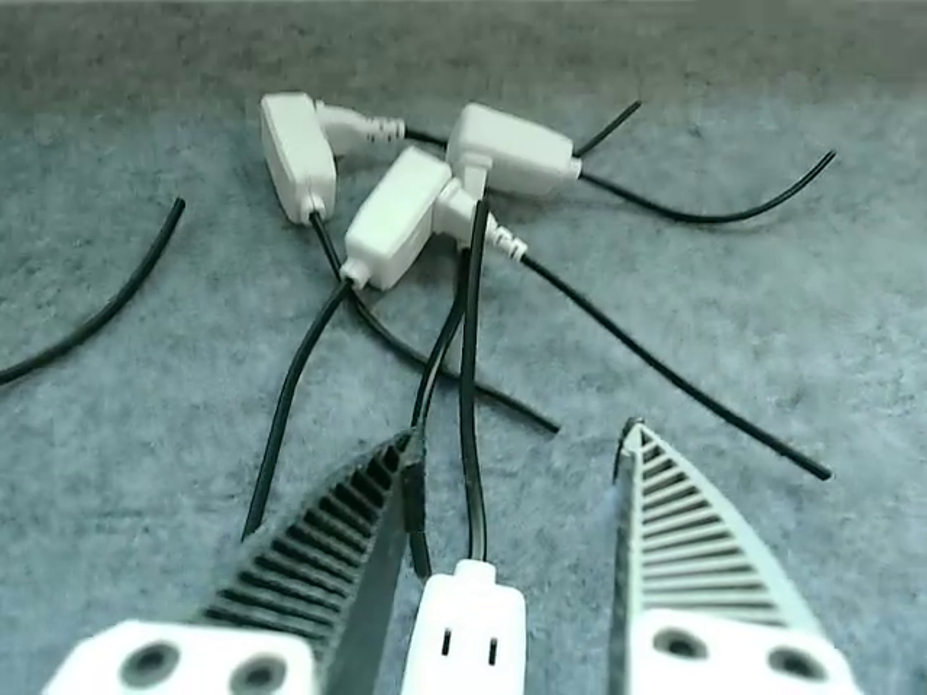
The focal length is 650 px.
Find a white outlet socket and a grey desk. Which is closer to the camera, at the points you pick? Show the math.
White outlet socket: pixel (467, 646), depth ~ 16.7 cm
Grey desk: pixel (813, 291), depth ~ 28.0 cm
Comparison: 16.7 < 28.0
Closer to the camera: white outlet socket
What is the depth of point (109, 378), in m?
0.23
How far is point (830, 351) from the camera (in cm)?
26.2
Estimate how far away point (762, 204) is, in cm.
29.6
